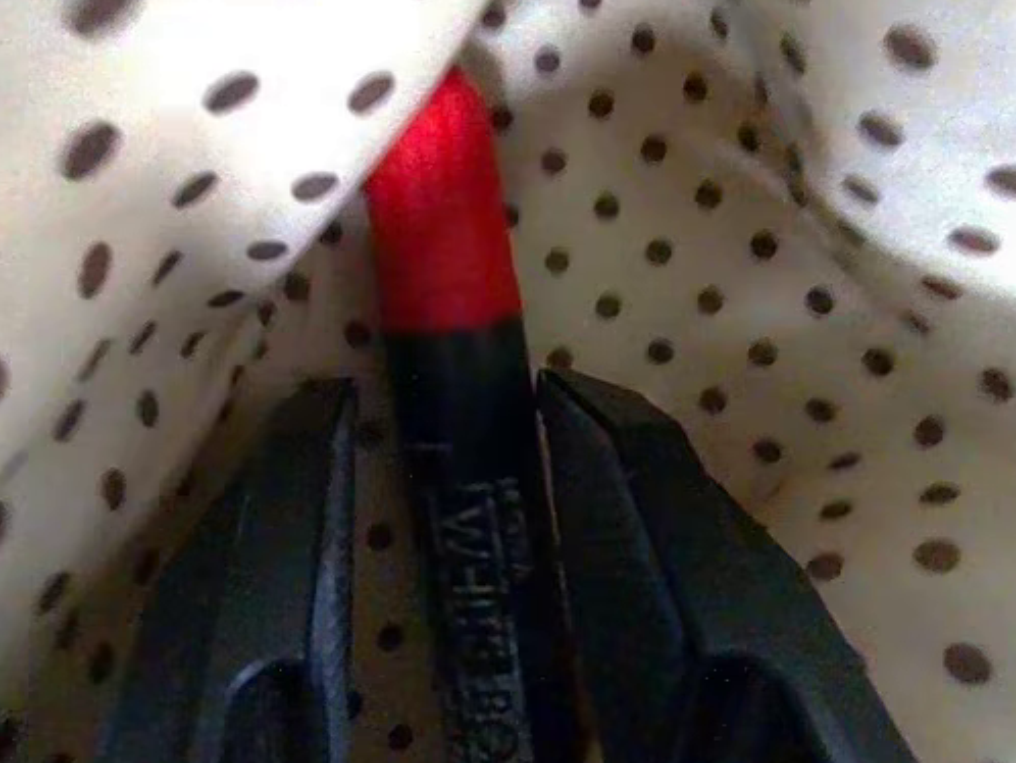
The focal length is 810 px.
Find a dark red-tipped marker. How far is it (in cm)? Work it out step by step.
Pixel: (449, 296)
Edge pixels: (404, 459), (535, 440)
Apparent size = √((535 - 404)² + (459 - 440)²) = 132 px
True size ≈ 1.6 cm
Depth = focal length · true size / apparent size = 810 · 1.6 / 132 = 9.8 cm
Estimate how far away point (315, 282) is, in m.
0.11
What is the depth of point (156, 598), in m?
0.06
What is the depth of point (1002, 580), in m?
0.09
